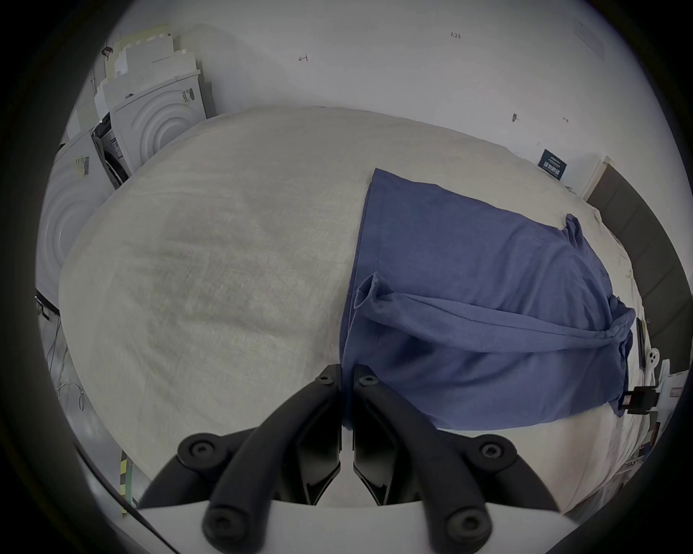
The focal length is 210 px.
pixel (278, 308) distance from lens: 177 millimetres
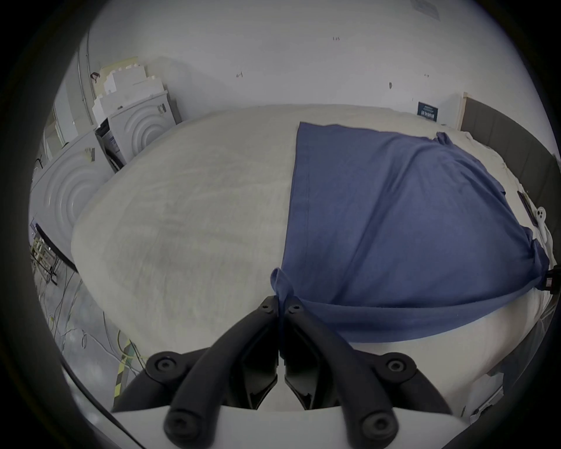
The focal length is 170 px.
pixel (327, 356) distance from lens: 50 millimetres
